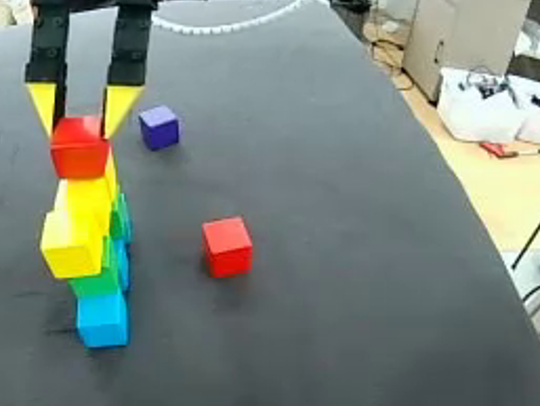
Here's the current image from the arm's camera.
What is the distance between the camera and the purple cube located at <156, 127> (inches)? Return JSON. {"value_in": 16.7}
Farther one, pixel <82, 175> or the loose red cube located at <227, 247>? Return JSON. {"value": "loose red cube located at <227, 247>"}
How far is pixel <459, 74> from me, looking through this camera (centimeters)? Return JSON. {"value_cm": 194.8}
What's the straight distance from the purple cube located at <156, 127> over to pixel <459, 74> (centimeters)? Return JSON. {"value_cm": 192.1}
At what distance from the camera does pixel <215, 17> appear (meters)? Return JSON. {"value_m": 0.714}
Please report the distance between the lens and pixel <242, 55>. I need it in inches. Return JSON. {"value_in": 23.9}
